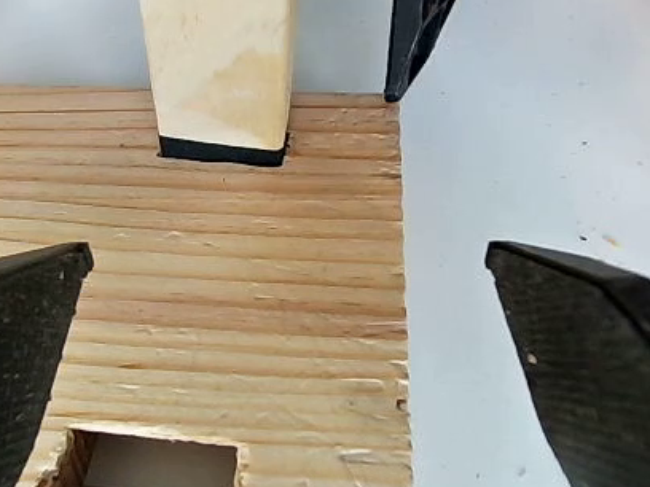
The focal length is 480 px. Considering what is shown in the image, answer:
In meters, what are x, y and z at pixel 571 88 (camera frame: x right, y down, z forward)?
(0.092, -0.059, 0.193)

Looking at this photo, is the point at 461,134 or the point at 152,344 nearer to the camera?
the point at 152,344

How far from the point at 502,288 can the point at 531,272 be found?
0.011 meters

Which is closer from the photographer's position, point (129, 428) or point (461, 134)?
point (129, 428)

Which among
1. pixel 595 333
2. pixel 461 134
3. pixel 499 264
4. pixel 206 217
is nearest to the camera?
pixel 595 333

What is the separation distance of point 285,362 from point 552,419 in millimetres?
55

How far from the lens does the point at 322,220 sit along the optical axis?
5.34 inches

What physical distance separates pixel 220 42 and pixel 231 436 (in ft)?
0.314

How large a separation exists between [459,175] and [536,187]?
0.024 m

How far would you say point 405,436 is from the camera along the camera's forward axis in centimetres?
10.9

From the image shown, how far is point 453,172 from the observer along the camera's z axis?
16.9cm

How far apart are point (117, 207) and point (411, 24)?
10.0cm

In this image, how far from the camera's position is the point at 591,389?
75 millimetres

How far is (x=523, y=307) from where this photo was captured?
0.092 metres

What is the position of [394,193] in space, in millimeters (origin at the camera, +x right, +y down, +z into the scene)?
(20, -15, 141)

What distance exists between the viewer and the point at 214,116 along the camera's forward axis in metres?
0.136

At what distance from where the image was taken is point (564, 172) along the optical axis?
170 mm

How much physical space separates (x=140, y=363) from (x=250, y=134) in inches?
2.77

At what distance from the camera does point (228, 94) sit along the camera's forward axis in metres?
0.131

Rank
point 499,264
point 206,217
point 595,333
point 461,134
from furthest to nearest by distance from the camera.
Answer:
point 461,134
point 206,217
point 499,264
point 595,333

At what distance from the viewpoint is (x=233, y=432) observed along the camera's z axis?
0.107 metres

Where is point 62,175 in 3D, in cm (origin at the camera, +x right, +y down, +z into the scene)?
(-8.1, -2.1, 14.0)

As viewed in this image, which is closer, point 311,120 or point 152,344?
point 152,344
